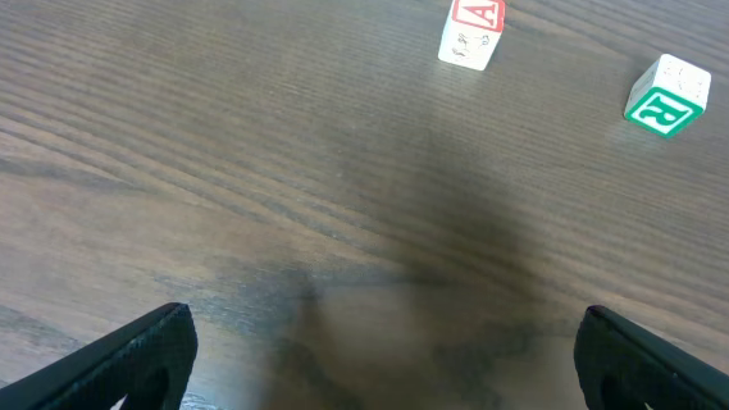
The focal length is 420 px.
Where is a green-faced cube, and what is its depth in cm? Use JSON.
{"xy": [670, 90], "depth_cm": 22.6}
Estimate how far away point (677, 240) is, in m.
0.216
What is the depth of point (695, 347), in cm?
18.9
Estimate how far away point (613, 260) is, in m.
0.206
